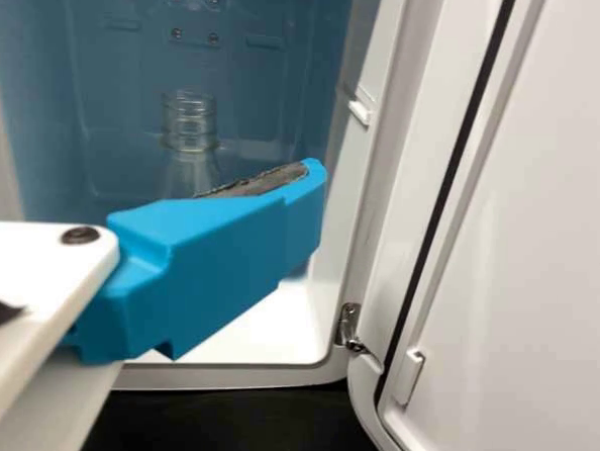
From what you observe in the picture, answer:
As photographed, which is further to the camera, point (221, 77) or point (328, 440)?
point (221, 77)

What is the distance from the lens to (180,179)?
306mm

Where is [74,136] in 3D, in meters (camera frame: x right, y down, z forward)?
(-0.194, -0.077, 0.379)

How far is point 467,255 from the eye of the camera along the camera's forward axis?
194 mm

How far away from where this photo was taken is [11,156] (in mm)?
278

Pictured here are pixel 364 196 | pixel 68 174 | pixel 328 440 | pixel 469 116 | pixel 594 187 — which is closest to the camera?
pixel 594 187

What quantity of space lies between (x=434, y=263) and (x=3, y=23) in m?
0.277

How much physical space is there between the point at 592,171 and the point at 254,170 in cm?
32.2

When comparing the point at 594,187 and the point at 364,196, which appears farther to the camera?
the point at 364,196

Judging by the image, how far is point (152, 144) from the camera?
0.404 m

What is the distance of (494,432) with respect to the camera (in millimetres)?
193

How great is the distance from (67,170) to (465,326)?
33.4 cm

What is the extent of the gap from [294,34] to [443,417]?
30.5cm

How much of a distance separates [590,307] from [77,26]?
38.1 cm

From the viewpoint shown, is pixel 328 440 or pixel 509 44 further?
pixel 328 440

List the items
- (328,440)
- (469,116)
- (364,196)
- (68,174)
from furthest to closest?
(68,174)
(328,440)
(364,196)
(469,116)

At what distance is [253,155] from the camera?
1.390 ft

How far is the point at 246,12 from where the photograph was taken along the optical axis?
36.0 centimetres

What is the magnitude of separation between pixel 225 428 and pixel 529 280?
0.194 m

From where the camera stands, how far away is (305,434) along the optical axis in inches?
10.61

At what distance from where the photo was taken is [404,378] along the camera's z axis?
9.08 inches

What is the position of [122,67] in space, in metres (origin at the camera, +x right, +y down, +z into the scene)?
(-0.147, -0.131, 0.367)

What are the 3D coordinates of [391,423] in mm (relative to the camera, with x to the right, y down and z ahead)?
(51, 110, 246)
